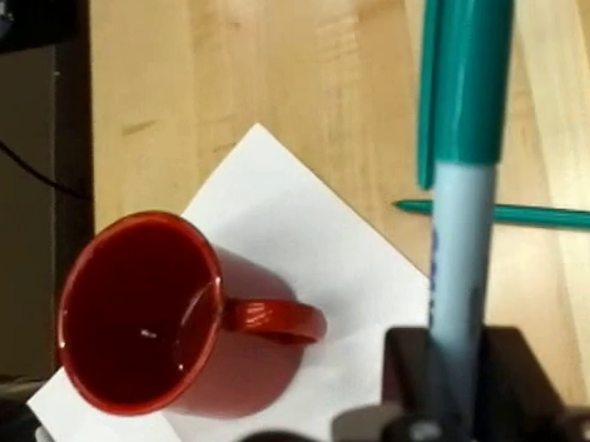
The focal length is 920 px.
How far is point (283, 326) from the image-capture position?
1.249 feet

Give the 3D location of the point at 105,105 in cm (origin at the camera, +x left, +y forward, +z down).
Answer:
(11.8, 58.1, -7.1)

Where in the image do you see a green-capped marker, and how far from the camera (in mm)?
[474,54], 154 mm

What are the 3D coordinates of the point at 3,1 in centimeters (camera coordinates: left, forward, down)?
(32.8, 105.5, -24.5)

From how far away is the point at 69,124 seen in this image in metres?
1.766

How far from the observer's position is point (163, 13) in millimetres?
577

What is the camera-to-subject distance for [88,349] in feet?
1.371

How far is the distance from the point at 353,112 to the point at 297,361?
0.133m

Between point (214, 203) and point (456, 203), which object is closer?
point (456, 203)

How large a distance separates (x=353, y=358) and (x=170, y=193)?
0.163 metres

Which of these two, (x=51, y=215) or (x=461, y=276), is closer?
(x=461, y=276)

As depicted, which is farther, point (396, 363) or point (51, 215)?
point (51, 215)

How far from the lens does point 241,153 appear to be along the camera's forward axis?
507mm

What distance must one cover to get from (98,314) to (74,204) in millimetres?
1460

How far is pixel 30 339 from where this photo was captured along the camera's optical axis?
5.841 ft

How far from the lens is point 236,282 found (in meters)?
0.402

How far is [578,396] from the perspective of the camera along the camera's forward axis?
0.377 m

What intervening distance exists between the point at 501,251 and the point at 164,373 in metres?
0.170
